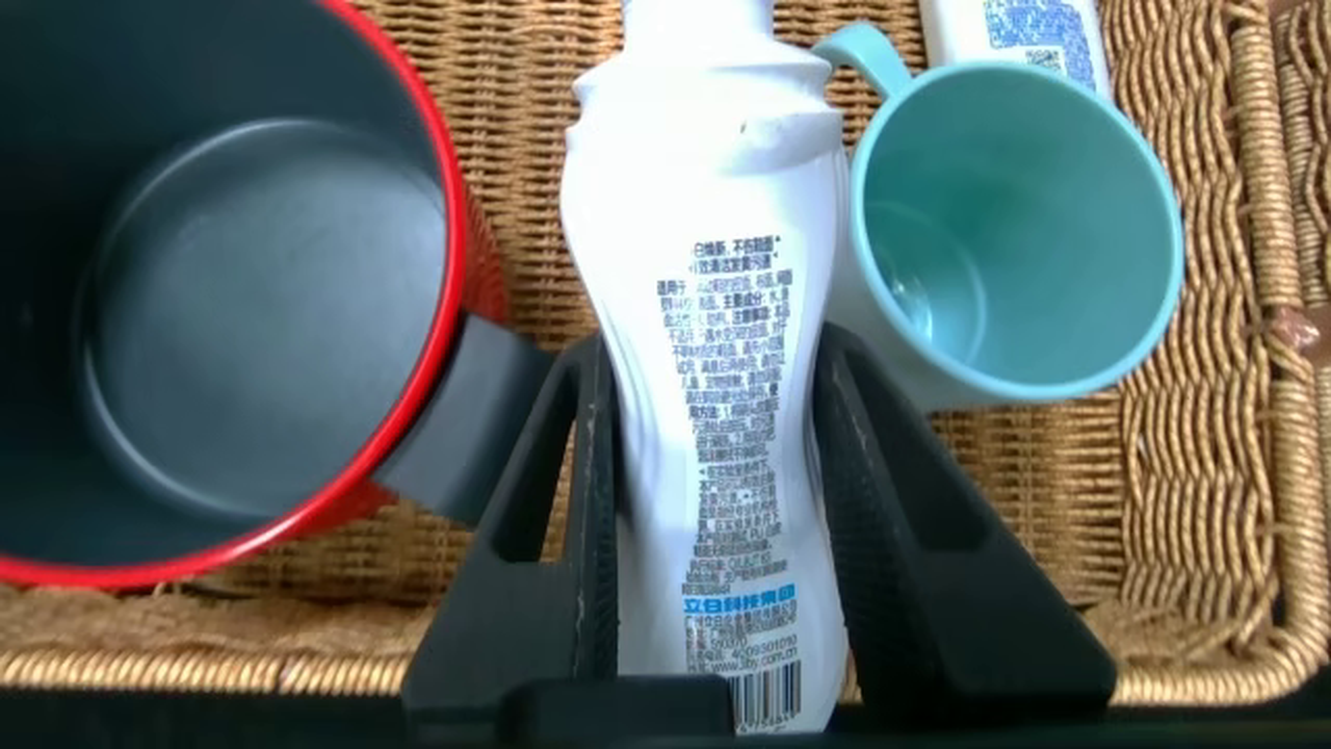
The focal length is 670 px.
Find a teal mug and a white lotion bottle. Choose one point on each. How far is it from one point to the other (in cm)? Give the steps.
Teal mug: at (1020, 229), depth ≈ 19.7 cm
White lotion bottle: at (718, 396), depth ≈ 10.3 cm
Offset in the image plane ≈ 10.9 cm
Depth offset = 19.7 - 10.3 = 9.4 cm
Straight-line distance = √(offset in the image plane² + depth offset²) = √(10.9² + 9.4²) = 14.4 cm
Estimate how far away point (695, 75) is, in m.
0.096
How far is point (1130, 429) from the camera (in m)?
0.234
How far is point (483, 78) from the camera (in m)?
0.255
